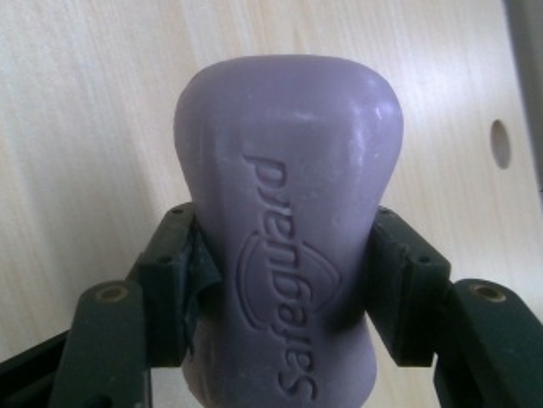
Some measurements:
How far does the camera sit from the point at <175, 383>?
roughly 15.2 cm

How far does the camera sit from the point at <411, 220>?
roughly 28.0 cm

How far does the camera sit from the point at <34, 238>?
roughly 12.0 cm

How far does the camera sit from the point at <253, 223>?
roughly 7.5 cm

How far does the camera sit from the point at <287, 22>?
roughly 20.5 cm

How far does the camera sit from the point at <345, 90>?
roughly 7.1 cm

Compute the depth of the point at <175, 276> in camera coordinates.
roughly 6.7 cm

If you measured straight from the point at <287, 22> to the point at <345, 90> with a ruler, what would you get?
roughly 15.5 cm

